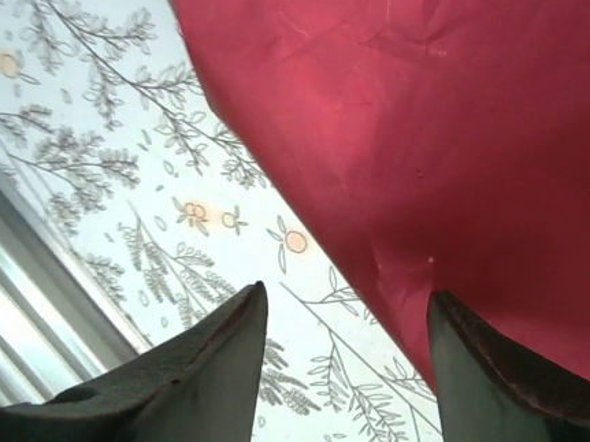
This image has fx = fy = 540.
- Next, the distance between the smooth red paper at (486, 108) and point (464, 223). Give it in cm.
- That's roughly 3.5 centimeters.
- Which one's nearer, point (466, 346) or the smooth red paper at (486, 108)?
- Point (466, 346) sits closer.
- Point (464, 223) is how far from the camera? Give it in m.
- That's 0.164 meters.
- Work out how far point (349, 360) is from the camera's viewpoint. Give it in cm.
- 20.7 centimeters from the camera.
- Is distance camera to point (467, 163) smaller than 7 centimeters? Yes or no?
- No.
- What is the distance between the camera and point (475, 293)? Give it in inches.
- That's 6.7 inches.
